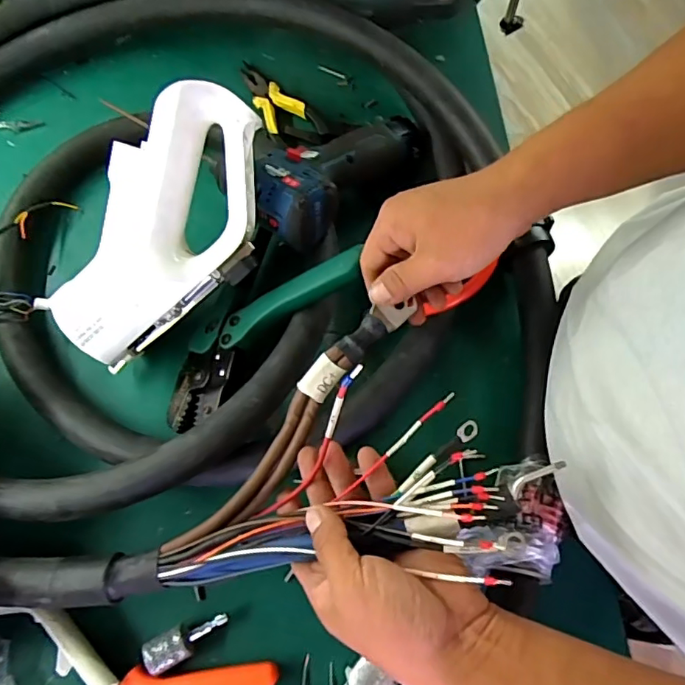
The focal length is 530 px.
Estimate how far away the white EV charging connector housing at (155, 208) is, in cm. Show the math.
Edge pixels: (258, 117), (59, 330)
Actual span ≈ 23.5 cm
Span in pixels = √((258 − 59)² + (330 − 117)²) = 291 px
Depth = focal length × actual span / span in pixels = 530 × 23.5 / 291 = 42.8 cm
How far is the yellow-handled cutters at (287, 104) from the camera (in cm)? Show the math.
Edge pixels: (241, 72), (330, 135)
Actual span ≈ 11.6 cm
Span in pixels = √((330 − 241)² + (135 − 72)²) = 109 px
Depth = focal length × actual span / span in pixels = 530 × 11.6 / 109 = 56.4 cm
